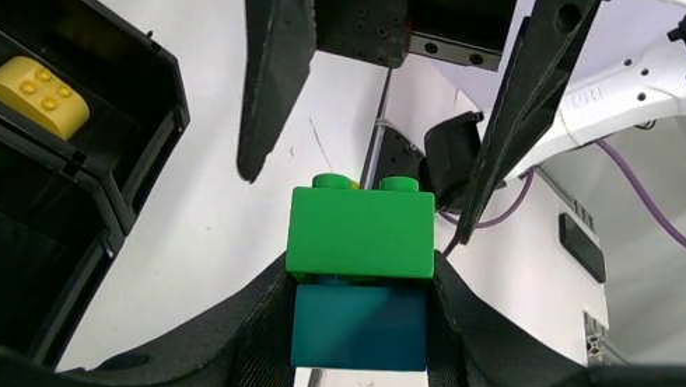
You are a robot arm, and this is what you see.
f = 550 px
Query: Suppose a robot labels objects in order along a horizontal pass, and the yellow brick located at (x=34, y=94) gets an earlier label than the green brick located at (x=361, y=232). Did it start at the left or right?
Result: Left
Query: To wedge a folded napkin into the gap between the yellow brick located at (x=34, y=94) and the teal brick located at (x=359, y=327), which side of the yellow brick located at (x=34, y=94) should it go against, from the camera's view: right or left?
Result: Right
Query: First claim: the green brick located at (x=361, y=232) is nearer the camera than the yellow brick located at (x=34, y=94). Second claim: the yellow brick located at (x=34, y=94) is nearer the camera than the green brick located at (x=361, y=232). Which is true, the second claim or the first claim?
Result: The first claim
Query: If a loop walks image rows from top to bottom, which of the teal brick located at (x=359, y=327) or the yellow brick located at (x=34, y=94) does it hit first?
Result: The yellow brick
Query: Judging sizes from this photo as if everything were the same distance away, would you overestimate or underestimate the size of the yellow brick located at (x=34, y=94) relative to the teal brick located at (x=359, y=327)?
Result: Underestimate
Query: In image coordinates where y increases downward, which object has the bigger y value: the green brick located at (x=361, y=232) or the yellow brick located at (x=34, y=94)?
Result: The green brick
